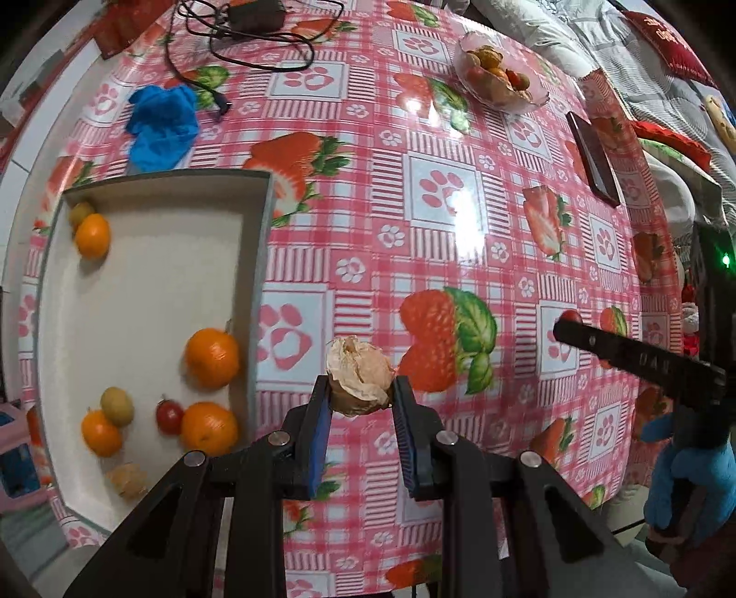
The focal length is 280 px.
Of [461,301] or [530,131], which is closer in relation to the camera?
[461,301]

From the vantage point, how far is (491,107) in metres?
0.230

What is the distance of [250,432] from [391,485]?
11.4 cm

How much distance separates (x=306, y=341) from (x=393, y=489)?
0.130 metres

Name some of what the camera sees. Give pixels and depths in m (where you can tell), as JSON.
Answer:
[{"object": "cherry tomato", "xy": [168, 416], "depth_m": 0.141}, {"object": "black phone", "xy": [593, 158]}, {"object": "grey tray", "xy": [257, 258], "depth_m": 0.149}, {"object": "blue glove", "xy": [161, 124], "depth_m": 0.161}, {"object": "glass fruit bowl", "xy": [499, 78]}, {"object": "papery husked fruit", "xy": [360, 373], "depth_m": 0.106}]

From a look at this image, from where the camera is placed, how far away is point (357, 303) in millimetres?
190

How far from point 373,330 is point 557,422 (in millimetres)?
212

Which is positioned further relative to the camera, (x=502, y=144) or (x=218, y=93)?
(x=502, y=144)

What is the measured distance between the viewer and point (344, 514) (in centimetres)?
17.6

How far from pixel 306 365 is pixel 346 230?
9.7 centimetres

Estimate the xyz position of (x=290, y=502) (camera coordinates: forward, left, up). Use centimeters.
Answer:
(17.0, 5.2, -13.9)

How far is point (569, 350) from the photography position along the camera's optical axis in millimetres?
226

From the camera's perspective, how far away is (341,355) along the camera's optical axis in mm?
108

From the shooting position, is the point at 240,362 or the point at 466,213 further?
the point at 466,213

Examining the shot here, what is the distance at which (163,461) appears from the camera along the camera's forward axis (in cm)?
15.2

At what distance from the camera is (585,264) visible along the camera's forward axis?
242 mm

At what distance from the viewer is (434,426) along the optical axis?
0.085 m

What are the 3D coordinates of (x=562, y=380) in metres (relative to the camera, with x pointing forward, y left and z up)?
(0.221, -0.198, -0.065)
